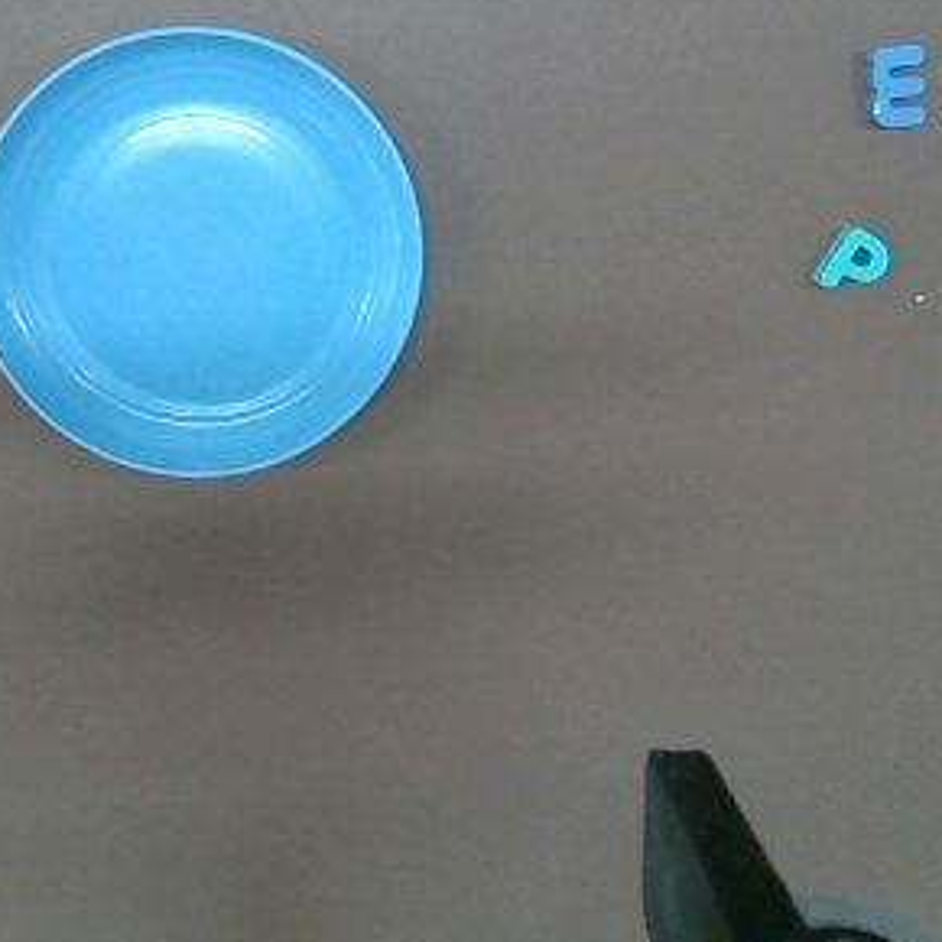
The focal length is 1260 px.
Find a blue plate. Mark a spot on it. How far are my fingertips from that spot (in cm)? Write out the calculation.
Where the fingertips would meet: pixel (278, 779), depth ≈ 16.4 cm
Blue plate: pixel (193, 232), depth ≈ 56.6 cm
Forward = object depth - fingertip depth = 56.6 - 16.4 = 40.2 cm
Right of the fingertips ≈ -6.3 cm
Down from the fingertips ≈ -9.4 cm
Total distance = √(forward² + right² + down²) = √(40.2² + (-6.3)² + (-9.4)²) = 41.8 cm
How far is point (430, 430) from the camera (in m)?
0.592
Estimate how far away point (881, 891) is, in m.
0.651
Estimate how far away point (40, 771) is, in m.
0.613
